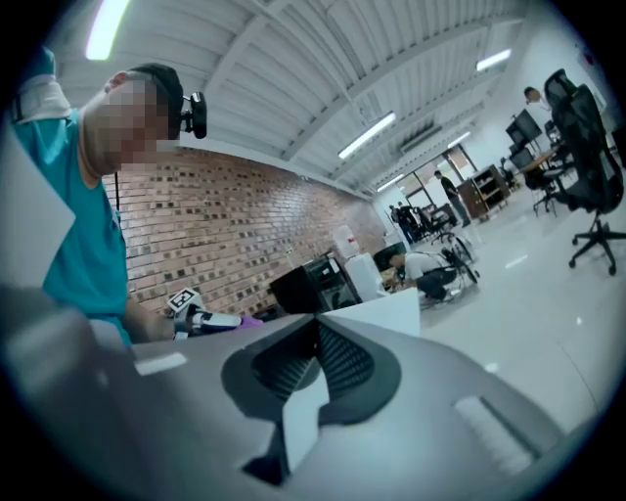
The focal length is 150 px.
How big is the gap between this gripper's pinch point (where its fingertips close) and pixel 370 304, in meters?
0.59

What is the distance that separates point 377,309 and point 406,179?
20.289ft

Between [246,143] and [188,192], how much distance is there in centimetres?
137.3

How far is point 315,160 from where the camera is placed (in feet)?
9.38

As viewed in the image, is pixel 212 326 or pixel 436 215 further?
pixel 436 215

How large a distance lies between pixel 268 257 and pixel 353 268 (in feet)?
3.42

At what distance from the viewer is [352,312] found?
0.62 metres

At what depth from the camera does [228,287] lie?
0.84 meters

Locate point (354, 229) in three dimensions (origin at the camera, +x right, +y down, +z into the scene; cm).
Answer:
(81.0, -32.5, 294.1)

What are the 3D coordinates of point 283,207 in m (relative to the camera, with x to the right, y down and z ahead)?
(-0.353, -0.419, 1.602)

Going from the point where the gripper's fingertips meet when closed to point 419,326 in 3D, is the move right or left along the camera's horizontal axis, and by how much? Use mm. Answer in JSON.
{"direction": "right", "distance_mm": 267}

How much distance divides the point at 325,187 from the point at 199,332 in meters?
3.00

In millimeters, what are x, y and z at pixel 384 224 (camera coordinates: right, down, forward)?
(2805, -834, 5561)

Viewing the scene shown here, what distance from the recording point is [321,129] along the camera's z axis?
187.5 cm

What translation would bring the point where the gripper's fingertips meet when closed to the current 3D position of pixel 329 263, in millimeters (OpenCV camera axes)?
(106, 74, 905)

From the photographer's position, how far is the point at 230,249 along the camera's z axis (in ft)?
3.16

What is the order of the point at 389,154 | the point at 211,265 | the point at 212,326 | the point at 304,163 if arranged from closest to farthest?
the point at 212,326 → the point at 211,265 → the point at 304,163 → the point at 389,154

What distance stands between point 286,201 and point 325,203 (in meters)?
0.97

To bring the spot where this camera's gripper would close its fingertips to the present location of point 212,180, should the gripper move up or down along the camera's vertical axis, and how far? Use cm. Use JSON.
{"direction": "up", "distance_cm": 61.1}

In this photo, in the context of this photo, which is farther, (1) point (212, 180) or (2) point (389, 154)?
(2) point (389, 154)

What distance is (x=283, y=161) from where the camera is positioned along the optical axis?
2.10m

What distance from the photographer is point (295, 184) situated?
6.728 ft

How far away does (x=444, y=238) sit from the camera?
3059mm

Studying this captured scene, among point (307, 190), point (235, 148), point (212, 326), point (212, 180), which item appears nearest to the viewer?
point (212, 326)

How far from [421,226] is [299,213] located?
4363 mm

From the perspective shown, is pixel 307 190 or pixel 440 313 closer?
pixel 440 313

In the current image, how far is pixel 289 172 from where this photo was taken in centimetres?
207.7
